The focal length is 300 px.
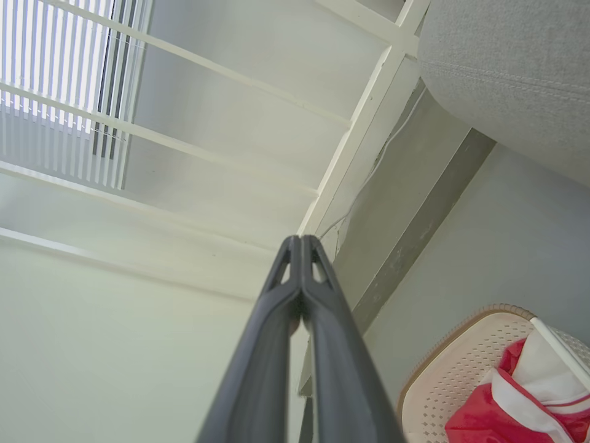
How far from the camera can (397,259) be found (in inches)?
29.59

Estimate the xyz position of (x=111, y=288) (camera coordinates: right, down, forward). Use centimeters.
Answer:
(-53.7, 19.8, 86.3)

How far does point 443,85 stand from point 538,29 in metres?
0.155

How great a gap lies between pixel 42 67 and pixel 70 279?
0.558 meters

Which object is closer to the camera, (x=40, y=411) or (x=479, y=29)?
(x=479, y=29)

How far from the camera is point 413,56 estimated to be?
0.674m

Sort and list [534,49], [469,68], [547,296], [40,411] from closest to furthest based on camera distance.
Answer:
[534,49] < [469,68] < [547,296] < [40,411]

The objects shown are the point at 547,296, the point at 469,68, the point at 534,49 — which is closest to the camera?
the point at 534,49

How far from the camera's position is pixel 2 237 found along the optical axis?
2.566 ft

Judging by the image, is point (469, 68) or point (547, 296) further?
point (547, 296)

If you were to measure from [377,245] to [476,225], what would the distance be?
25.4 cm

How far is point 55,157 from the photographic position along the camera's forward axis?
862mm

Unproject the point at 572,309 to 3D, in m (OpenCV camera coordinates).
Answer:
(0.392, 0.125, 0.410)

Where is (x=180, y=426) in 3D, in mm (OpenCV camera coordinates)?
(-323, 581, 832)

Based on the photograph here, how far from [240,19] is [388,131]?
0.553 m

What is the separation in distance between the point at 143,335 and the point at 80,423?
253mm

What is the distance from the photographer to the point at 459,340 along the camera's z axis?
0.428m

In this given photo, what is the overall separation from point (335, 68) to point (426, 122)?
340 millimetres

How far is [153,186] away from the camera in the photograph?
100.5 cm

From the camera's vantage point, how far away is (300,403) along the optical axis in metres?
0.974

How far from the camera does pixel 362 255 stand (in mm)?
865

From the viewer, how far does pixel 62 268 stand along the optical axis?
0.833 metres

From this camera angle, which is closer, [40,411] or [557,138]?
[557,138]
